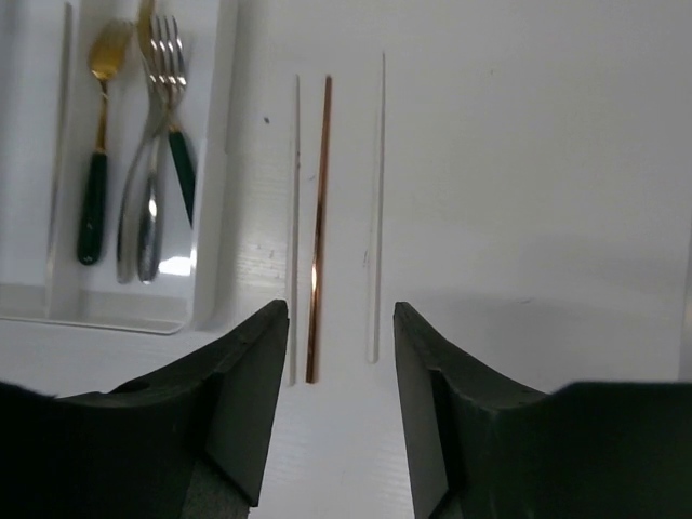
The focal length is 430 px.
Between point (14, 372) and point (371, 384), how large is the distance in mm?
272

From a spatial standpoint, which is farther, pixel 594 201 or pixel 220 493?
pixel 594 201

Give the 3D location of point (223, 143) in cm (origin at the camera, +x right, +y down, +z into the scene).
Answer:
(-9.8, -8.4, 31.4)

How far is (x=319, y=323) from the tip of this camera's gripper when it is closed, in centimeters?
16.9

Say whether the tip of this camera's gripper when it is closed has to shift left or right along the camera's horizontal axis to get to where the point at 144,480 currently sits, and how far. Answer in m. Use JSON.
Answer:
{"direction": "left", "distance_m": 0.022}

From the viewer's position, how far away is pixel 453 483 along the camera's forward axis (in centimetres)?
6.3

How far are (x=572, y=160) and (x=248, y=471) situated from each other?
307 millimetres

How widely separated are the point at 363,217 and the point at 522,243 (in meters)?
0.12

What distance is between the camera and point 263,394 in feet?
0.36

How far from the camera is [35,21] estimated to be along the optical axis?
326 mm

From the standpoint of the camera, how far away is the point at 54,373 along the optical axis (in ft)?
1.05

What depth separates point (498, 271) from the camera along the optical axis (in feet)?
1.02

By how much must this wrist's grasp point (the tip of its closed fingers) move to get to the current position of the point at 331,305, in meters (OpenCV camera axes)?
(-0.012, 0.017, 0.165)

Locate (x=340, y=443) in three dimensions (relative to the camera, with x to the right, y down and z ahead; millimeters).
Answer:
(-11, 138, 310)

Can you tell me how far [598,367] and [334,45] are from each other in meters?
0.31

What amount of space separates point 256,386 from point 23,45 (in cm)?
37.8

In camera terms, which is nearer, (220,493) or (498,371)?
(220,493)

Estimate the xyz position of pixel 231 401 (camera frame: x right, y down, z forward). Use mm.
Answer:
(-24, 29, 83)

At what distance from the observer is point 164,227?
316 millimetres

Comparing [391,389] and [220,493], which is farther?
[391,389]

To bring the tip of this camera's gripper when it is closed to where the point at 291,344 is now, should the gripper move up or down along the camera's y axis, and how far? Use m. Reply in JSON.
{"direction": "down", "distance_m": 0.046}

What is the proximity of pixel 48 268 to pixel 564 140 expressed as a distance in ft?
1.31

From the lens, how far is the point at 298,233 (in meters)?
0.32

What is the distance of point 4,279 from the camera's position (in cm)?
32.0

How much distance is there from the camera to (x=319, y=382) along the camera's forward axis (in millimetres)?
313
